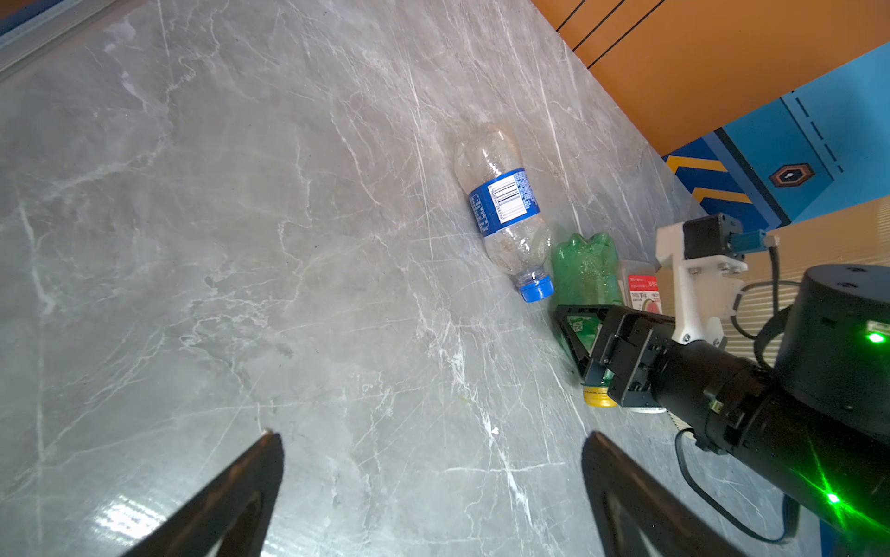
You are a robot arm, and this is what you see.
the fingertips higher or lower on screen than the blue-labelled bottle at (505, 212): lower
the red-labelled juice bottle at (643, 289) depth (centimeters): 35.1
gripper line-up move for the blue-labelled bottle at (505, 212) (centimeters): right 6.6; up 0.9
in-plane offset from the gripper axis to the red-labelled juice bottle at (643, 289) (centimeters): right 23.9; down 8.5
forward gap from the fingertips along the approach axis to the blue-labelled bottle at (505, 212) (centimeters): 20.4
